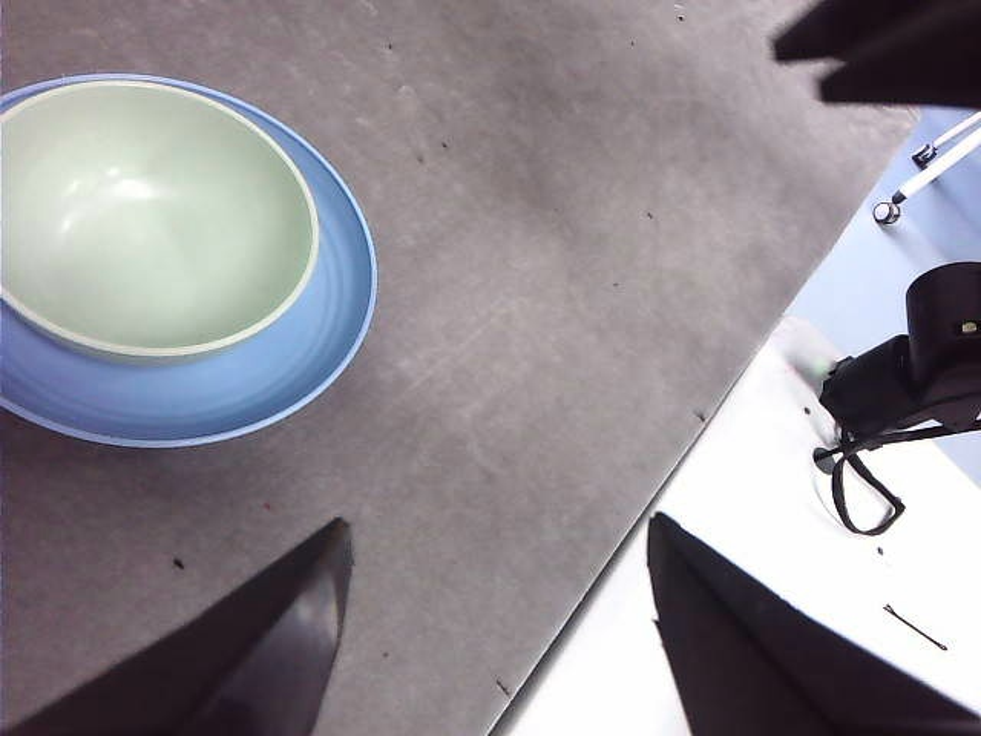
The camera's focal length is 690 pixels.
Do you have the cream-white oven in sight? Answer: Nope
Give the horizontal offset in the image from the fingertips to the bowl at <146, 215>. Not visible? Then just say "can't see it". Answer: Left by 16.3 cm
